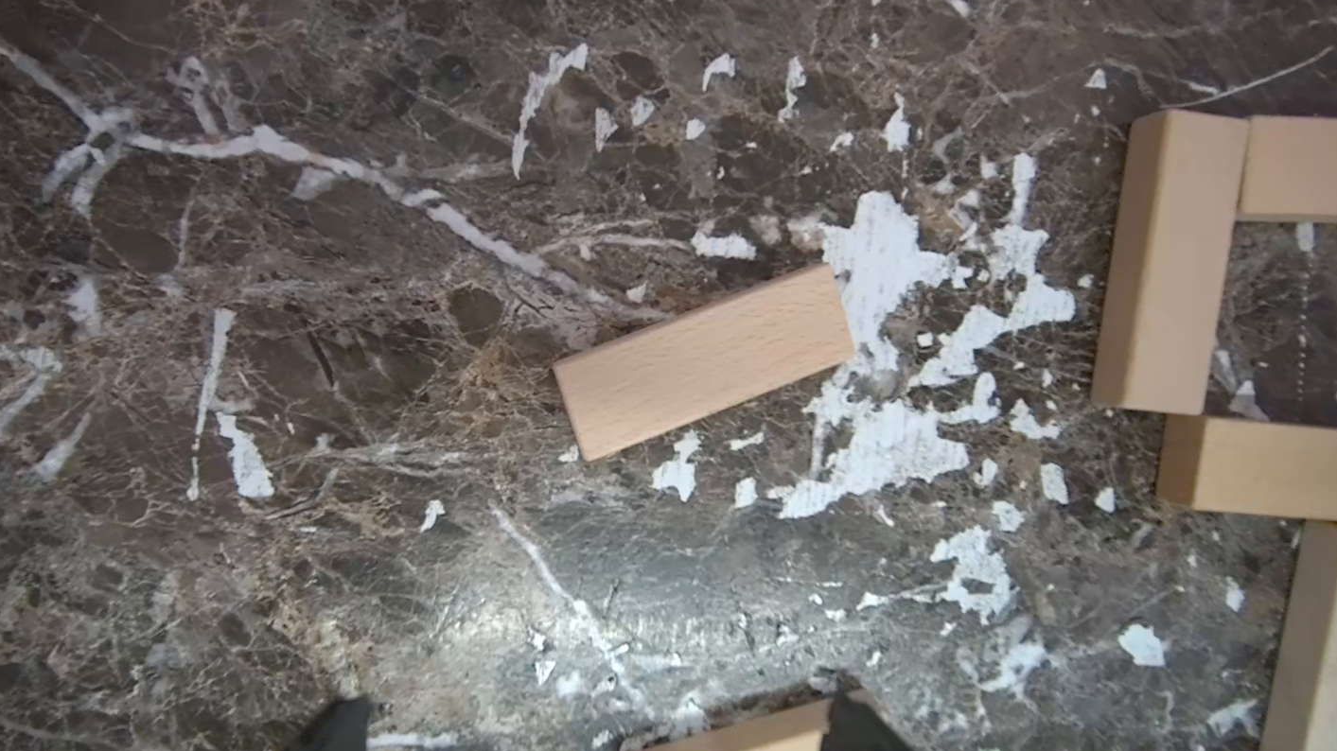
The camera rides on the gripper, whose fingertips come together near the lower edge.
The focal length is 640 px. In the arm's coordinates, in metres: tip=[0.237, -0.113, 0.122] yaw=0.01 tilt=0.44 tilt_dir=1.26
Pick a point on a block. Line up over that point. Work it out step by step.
Block: pixel (677, 372)
Going straight down, the gripper lands at: (548, 525)
Offset right in the image ≈ 0.037 m
Offset up in the image ≈ 0.047 m
Image right, in the arm's axes = (cos(yaw), sin(yaw)) = (cos(0.01), sin(0.01)) = (1.000, 0.010)
Image up, in the arm's axes = (-sin(yaw), cos(yaw)) = (-0.010, 1.000)
Move = offset right × image right + offset up × image up = 0.037 × (1.000, 0.010) + 0.047 × (-0.010, 1.000) = (0.037, 0.047) m
Target = tip + move = (0.237, -0.113) + (0.037, 0.047) = (0.274, -0.066) m
Distance to move = √(0.037² + 0.047²) = 0.060 m
Lined up before moving (within 0.02 m)? 0.060 ≥ 0.02, so no
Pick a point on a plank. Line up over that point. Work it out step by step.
Plank: pixel (1232, 462)
Going straight down, the gripper lands at: (548, 525)
Offset right in the image ≈ 0.227 m
Offset up in the image ≈ 0.017 m
Image right, in the arm's axes = (cos(yaw), sin(yaw)) = (cos(0.01), sin(0.01)) = (1.000, 0.010)
Image up, in the arm's axes = (-sin(yaw), cos(yaw)) = (-0.010, 1.000)
Move = offset right × image right + offset up × image up = 0.227 × (1.000, 0.010) + 0.017 × (-0.010, 1.000) = (0.227, 0.019) m
Target = tip + move = (0.237, -0.113) + (0.227, 0.019) = (0.464, -0.094) m
Distance to move = √(0.227² + 0.019²) = 0.228 m
Lined up before moving (within 0.02 m)? 0.228 ≥ 0.02, so no
